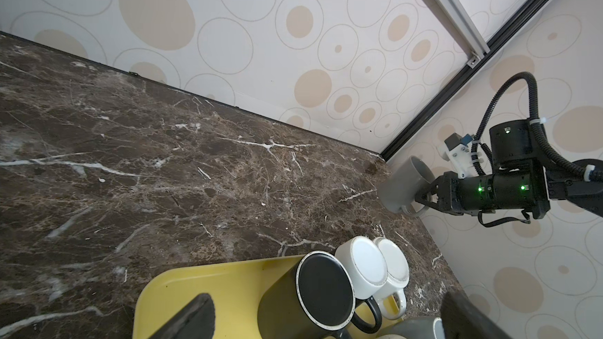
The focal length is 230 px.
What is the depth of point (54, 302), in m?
0.20
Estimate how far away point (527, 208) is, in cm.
34.8
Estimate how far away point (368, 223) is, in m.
0.56
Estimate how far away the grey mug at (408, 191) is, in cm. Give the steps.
True size ≈ 12.9 cm
Edge pixels: (389, 210), (431, 171)
Apparent size = √((431 - 389)² + (210 - 171)²) = 57 px
Depth = focal length · true size / apparent size = 230 · 12.9 / 57 = 52.1 cm
